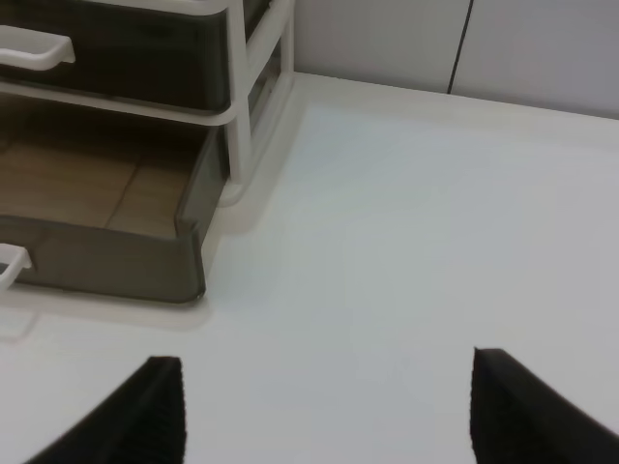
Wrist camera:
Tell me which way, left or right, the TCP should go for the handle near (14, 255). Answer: Left
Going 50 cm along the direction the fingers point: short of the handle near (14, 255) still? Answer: No
